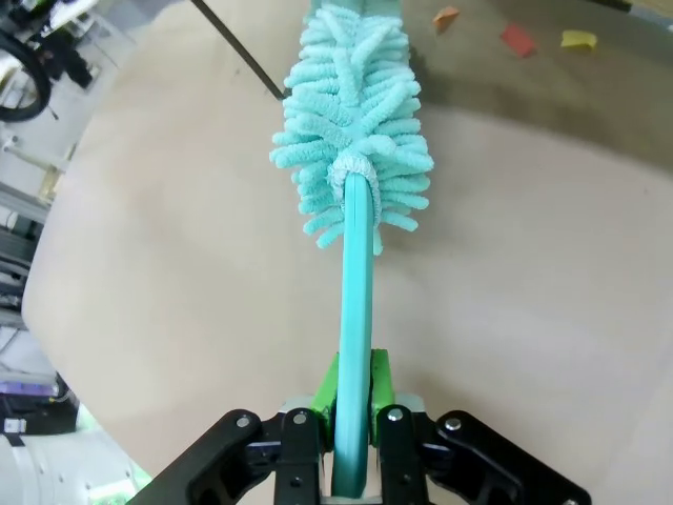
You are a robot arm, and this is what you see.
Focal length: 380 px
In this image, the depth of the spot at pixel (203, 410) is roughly 300 millimetres.
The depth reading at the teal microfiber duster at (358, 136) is 146 millimetres.
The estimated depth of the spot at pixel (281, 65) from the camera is 365 millimetres.
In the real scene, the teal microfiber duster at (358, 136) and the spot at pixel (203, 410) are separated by 267 millimetres, point to point.
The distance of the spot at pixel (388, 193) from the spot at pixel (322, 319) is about 139 millimetres.
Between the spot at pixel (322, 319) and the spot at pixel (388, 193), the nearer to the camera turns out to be the spot at pixel (388, 193).
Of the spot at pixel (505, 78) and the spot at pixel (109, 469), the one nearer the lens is the spot at pixel (505, 78).
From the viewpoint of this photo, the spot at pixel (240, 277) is 317 millimetres away.
